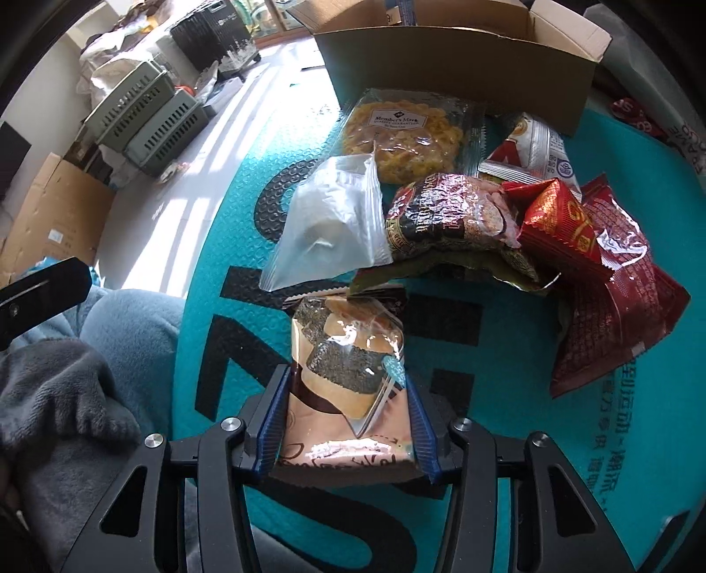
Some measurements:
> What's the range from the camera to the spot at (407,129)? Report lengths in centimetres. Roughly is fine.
15
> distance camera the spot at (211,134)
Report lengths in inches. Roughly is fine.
40
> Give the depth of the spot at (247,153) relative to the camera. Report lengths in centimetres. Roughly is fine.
23
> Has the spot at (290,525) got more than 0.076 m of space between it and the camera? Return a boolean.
True
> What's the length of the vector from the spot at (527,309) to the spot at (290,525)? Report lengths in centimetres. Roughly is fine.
19
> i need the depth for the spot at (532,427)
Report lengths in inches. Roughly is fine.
4
